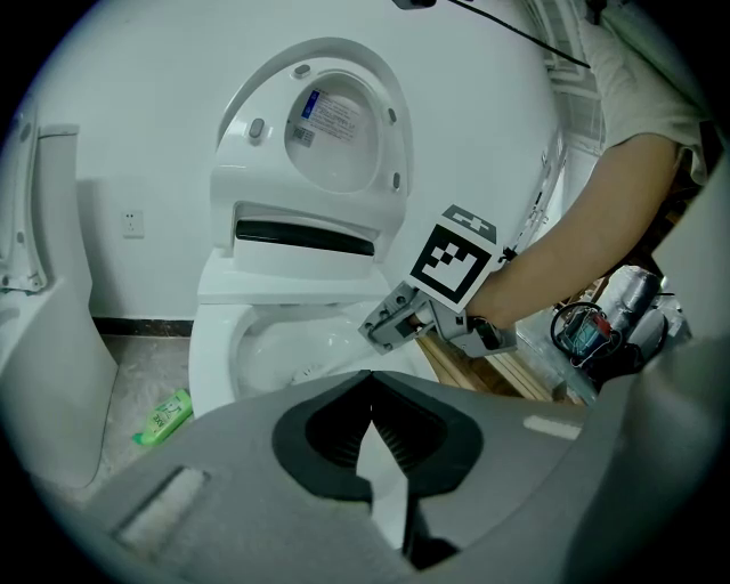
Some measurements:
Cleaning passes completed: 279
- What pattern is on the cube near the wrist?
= Black and white square marker patterns
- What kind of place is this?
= It looks like a room with white walls and toilets in it.
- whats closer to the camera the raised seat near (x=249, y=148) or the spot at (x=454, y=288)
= spot at (x=454, y=288)
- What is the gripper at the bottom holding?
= It seems to have a pale, narrow object between its black jaws, but it's unclear what that is.
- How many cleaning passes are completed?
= 279 cleaning passes are completed.
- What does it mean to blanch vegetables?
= Boil briefly, then cool in ice water
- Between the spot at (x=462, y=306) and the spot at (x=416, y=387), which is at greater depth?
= spot at (x=462, y=306)
